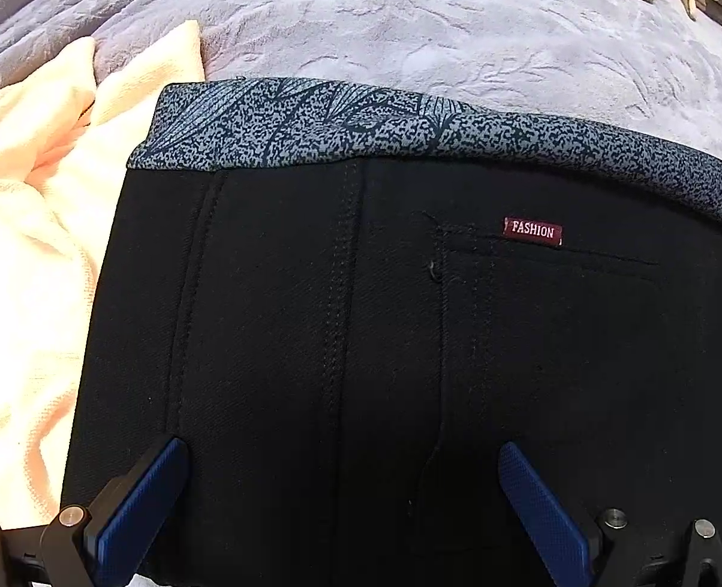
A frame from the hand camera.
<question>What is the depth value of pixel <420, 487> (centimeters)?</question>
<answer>10.1 cm</answer>
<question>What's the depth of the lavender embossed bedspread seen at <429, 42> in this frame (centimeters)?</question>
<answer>16.4 cm</answer>
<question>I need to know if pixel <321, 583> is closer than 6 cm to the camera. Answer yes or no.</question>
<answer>no</answer>
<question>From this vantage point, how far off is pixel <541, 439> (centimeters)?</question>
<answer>10.3 cm</answer>
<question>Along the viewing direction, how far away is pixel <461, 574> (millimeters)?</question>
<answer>90 mm</answer>
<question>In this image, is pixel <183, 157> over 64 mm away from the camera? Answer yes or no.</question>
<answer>yes</answer>
